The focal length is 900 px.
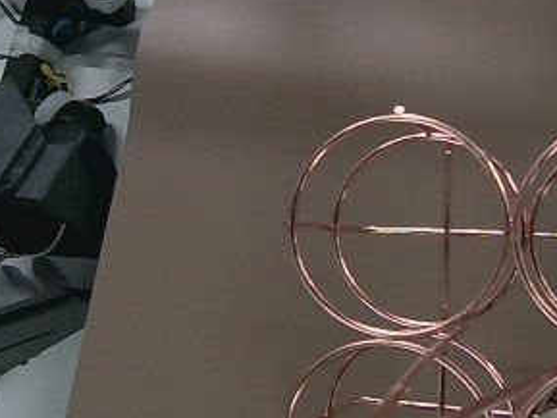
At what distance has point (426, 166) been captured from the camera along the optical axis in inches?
22.64

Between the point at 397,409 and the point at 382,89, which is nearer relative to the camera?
the point at 397,409

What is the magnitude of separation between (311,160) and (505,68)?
13.7cm

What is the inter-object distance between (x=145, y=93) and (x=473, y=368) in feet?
0.946

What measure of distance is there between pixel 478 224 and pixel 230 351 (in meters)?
0.179

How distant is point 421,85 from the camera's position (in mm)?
584

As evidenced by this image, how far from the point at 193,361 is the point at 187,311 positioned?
0.033 m

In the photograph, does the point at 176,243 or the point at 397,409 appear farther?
the point at 176,243

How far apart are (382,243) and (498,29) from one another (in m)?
0.156

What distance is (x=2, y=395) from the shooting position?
618mm

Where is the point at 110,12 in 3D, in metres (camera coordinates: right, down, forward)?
(-0.135, -0.159, 0.726)

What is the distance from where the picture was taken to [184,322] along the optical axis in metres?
0.594

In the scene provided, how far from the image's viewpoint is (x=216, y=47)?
24.44 inches

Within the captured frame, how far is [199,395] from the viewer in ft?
1.912

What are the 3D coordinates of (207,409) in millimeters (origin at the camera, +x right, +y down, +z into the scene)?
(-46, 131, 580)

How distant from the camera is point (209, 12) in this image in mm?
626

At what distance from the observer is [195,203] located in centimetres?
60.6

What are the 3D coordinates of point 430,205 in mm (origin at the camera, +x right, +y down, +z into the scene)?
(97, -2, 570)

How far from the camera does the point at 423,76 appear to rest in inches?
23.04

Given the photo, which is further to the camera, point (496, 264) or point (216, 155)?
point (216, 155)

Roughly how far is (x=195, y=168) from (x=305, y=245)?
0.094 metres
